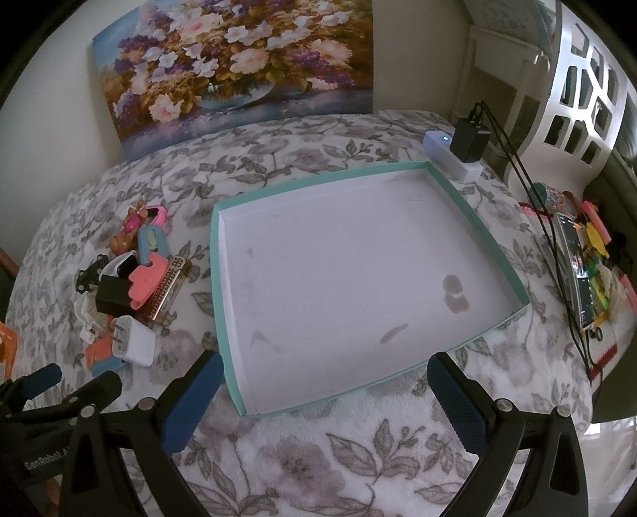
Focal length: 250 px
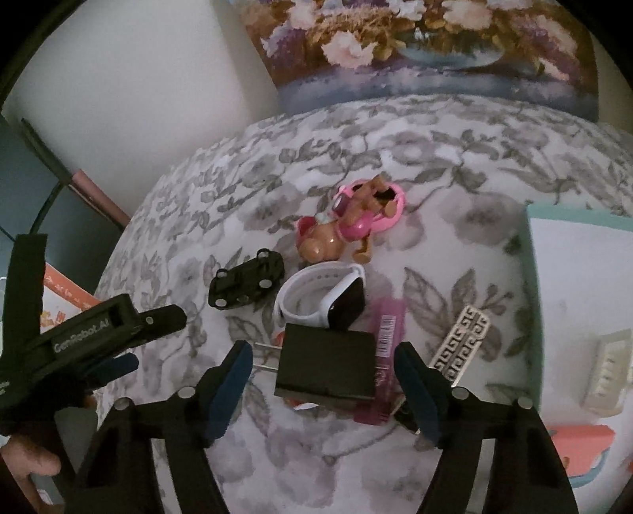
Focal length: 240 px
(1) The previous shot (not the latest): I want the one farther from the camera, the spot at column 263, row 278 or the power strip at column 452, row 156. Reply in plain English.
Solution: The more distant is the power strip at column 452, row 156.
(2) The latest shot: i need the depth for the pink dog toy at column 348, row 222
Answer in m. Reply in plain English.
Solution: It's roughly 0.156 metres from the lens.
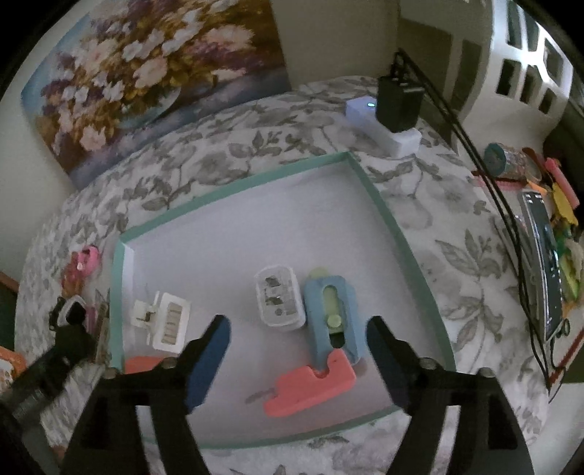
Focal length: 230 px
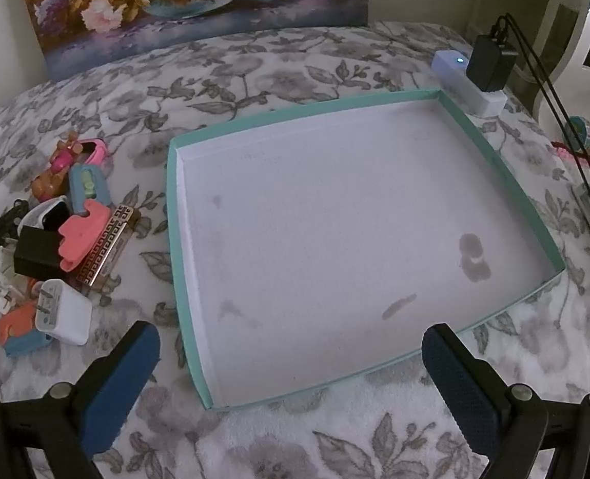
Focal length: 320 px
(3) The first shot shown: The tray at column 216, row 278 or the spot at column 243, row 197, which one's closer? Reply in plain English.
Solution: The nearer one is the tray at column 216, row 278.
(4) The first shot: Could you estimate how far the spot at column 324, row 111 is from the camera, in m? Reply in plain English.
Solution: The depth is 0.423 metres.
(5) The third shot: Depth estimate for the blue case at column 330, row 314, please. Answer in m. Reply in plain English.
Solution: The depth is 0.162 metres.
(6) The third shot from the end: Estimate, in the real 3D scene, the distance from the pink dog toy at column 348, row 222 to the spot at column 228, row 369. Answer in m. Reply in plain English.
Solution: 0.115 metres
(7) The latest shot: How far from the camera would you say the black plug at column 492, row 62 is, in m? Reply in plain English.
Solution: Approximately 0.270 metres.
